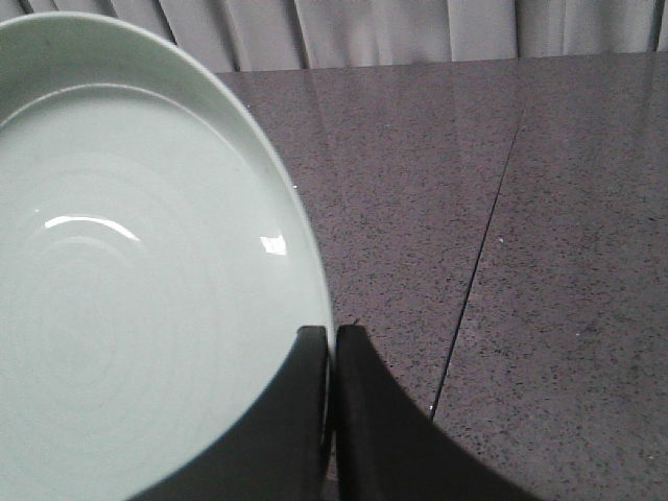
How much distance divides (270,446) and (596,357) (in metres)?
0.316

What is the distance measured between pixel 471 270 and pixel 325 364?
33.4 cm

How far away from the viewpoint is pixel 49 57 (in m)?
0.151

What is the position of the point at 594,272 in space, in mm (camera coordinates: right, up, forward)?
(194, -30, 385)

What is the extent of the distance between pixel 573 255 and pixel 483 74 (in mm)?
393

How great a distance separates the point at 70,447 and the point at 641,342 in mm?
326

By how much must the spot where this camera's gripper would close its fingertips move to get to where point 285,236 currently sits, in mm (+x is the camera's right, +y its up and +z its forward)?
(-13, 29, 23)

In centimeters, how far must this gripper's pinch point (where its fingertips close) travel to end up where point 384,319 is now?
27.2

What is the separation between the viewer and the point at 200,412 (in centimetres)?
14.2

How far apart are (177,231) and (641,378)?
0.963 feet

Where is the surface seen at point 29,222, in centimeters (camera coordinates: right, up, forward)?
(-9.3, 0.3, 16.0)

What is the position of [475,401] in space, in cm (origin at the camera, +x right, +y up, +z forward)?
(8.8, -10.5, 32.0)

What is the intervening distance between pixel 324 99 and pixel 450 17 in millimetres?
215

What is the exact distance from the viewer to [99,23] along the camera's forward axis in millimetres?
137

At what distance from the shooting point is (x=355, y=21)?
0.818 meters

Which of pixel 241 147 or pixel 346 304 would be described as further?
pixel 346 304

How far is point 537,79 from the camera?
673 millimetres

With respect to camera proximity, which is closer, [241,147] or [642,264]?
[241,147]

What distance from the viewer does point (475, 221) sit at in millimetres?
460

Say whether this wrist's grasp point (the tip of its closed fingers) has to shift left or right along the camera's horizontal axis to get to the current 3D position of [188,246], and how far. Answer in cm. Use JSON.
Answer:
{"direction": "left", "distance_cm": 4.1}

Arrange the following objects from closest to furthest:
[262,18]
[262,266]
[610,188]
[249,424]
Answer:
[249,424] → [262,266] → [610,188] → [262,18]

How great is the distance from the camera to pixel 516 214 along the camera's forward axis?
18.00 inches

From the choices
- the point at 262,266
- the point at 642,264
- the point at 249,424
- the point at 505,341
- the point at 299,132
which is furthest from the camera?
the point at 299,132

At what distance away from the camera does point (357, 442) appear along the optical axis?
2.86 inches

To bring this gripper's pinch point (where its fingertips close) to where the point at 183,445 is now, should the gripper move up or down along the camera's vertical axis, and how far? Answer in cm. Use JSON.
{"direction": "down", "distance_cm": 2.8}

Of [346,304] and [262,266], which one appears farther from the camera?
[346,304]

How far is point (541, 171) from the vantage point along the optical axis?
503mm
